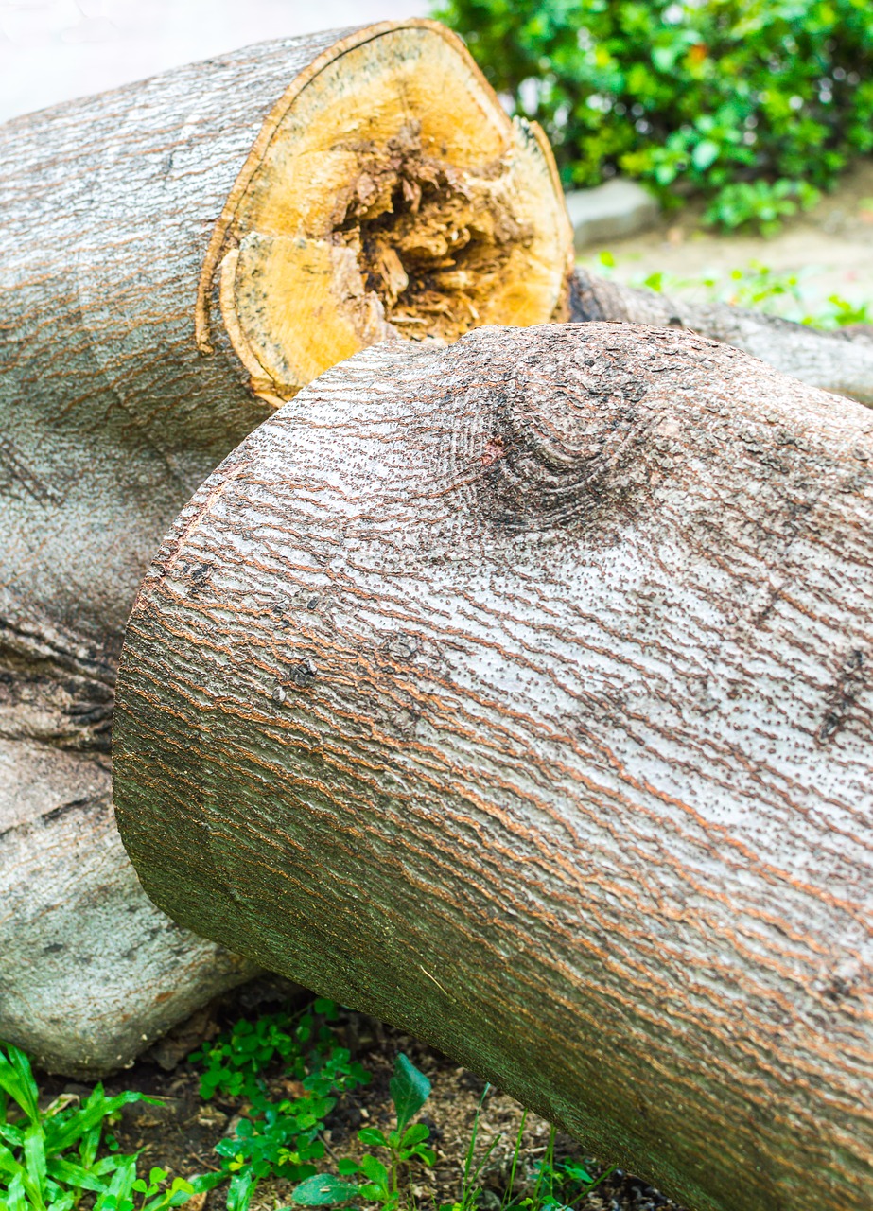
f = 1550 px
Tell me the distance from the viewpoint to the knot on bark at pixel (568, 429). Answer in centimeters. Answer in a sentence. The camera sees the knot on bark at pixel (568, 429) at a depth of 112.6 centimeters.
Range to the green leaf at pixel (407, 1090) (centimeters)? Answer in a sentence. Relative to the camera, the green leaf at pixel (407, 1090) sits at a depth of 127.1 centimeters.
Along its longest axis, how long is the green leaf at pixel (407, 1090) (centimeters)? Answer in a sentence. The span of the green leaf at pixel (407, 1090) along its longest direction is 5.8 centimeters.
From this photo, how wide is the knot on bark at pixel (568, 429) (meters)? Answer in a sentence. From the image, the width of the knot on bark at pixel (568, 429) is estimated at 0.156 meters.
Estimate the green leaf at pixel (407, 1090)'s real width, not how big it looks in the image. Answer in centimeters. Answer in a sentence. The breadth of the green leaf at pixel (407, 1090) is about 3.3 centimeters.
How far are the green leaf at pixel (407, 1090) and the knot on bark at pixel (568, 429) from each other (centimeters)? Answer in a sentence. The vector from the green leaf at pixel (407, 1090) to the knot on bark at pixel (568, 429) has a length of 55.8 centimeters.
